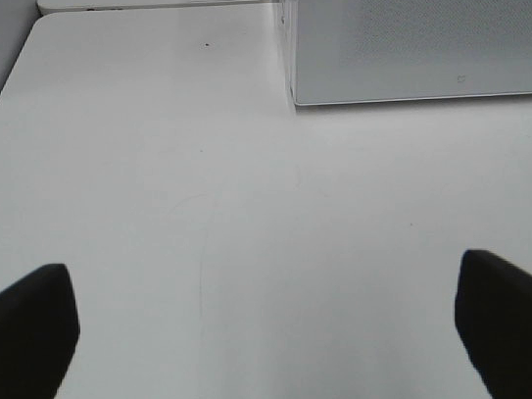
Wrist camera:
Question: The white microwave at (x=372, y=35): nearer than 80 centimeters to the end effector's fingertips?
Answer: Yes.

